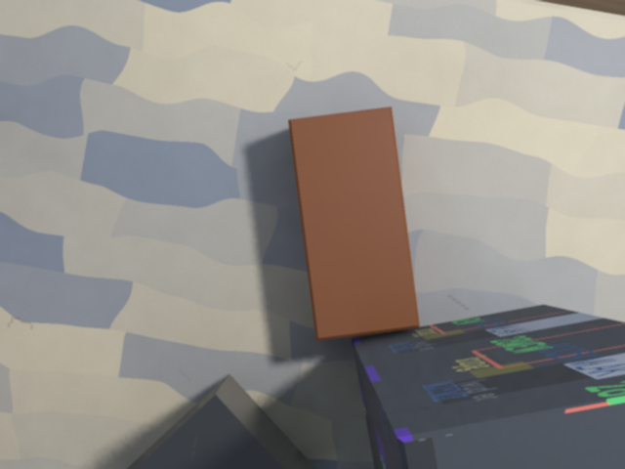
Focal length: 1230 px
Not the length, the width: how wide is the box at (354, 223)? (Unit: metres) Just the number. 0.031
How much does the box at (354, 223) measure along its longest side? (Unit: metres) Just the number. 0.066
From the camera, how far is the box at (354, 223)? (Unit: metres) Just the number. 0.362
